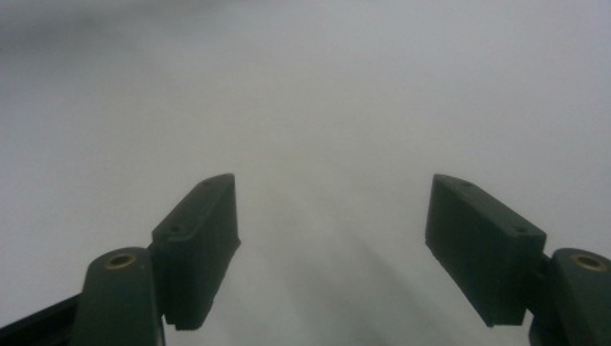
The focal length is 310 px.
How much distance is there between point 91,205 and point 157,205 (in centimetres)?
3.3

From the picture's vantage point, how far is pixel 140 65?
0.229 m

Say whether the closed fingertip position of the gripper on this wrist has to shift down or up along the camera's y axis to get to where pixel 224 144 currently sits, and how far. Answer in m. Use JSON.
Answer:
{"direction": "up", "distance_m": 0.022}

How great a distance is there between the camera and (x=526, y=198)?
0.143m

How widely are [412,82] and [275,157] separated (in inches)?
4.14

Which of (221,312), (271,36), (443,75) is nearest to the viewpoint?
(221,312)

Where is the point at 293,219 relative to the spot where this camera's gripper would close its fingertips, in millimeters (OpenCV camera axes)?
(-14, 15, 30)

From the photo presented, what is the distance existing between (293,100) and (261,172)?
0.060 m

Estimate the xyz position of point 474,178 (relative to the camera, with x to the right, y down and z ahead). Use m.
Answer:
(0.083, 0.003, 0.152)

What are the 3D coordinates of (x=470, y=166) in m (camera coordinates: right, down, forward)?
(0.083, -0.003, 0.157)

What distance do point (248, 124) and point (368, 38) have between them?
124 mm

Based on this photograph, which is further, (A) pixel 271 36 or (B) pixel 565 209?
(A) pixel 271 36

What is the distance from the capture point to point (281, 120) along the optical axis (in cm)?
18.5

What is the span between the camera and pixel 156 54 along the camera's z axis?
0.780 ft

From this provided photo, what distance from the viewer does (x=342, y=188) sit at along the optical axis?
0.499 feet

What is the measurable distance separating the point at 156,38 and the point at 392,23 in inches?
7.55

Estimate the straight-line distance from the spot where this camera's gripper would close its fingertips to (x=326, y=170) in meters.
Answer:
0.048

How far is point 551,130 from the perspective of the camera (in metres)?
0.168

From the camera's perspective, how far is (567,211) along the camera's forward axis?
137mm

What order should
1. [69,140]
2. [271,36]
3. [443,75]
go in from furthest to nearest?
[271,36]
[443,75]
[69,140]

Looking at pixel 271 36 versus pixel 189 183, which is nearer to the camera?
pixel 189 183

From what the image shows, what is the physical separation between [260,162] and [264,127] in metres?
0.027

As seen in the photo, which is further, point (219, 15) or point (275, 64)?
point (219, 15)

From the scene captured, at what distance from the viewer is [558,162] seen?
0.155 m

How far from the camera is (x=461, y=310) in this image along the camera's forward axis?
11.5 centimetres

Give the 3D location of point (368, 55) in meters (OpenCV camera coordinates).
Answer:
(0.045, -0.084, 0.225)

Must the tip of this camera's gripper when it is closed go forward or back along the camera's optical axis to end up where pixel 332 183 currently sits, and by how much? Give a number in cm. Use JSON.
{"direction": "forward", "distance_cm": 4.2}
